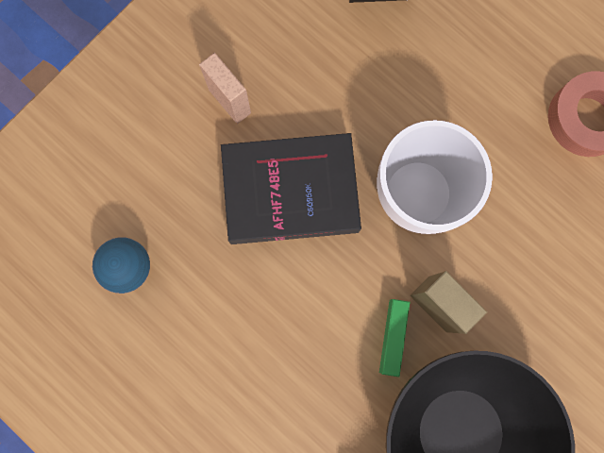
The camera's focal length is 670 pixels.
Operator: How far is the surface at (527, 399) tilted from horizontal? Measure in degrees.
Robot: 57
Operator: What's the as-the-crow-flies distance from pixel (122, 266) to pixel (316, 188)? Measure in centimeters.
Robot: 15
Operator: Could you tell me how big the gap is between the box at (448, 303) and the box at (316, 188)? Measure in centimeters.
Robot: 6
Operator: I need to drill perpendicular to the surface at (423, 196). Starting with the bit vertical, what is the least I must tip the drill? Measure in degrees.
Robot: 0
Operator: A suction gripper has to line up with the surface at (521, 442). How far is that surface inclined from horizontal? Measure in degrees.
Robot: 47
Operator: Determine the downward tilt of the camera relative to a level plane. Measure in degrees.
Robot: 82
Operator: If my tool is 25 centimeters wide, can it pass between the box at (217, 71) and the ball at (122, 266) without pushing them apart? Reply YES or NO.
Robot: NO
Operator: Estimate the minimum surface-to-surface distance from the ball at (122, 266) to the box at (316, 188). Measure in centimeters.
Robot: 6
